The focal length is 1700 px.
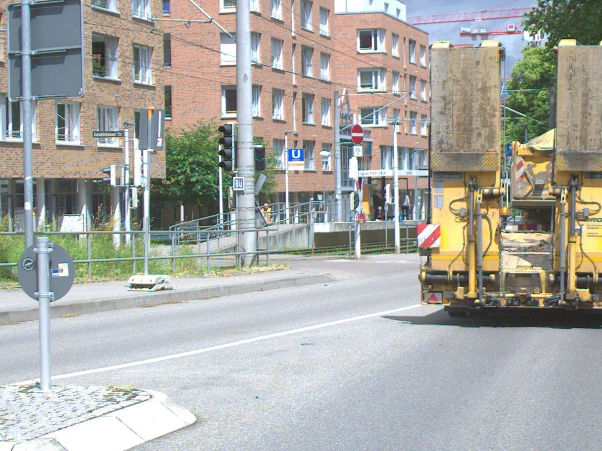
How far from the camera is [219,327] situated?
20793mm

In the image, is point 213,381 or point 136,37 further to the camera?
point 136,37

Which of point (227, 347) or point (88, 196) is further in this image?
point (88, 196)

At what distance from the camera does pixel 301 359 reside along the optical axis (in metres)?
17.0

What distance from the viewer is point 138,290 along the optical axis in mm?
26136

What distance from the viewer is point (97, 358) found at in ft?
55.6

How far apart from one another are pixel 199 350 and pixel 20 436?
7893 millimetres

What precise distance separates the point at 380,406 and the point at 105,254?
18.9 meters

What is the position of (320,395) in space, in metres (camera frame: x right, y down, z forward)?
(0.16, 1.36, 13.74)

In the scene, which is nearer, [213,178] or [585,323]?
[585,323]

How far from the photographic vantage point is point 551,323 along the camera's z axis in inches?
877

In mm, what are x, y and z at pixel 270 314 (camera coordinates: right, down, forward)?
(-414, 1215, 23350)

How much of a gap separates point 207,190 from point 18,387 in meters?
64.3

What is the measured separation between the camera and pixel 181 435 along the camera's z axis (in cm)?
1091

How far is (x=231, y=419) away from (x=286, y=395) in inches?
68.6

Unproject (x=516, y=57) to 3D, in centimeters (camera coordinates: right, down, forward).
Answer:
(259, -200, 2043)

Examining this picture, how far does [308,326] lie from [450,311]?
13.1ft

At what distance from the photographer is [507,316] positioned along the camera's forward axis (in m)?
23.3

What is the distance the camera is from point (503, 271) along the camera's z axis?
2053 centimetres

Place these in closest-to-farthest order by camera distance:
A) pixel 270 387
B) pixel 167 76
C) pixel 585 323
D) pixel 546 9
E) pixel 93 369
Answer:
pixel 270 387
pixel 93 369
pixel 585 323
pixel 546 9
pixel 167 76

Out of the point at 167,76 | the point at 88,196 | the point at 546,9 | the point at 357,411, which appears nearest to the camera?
the point at 357,411

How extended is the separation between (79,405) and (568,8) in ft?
130

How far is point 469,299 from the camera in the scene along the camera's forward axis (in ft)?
67.8
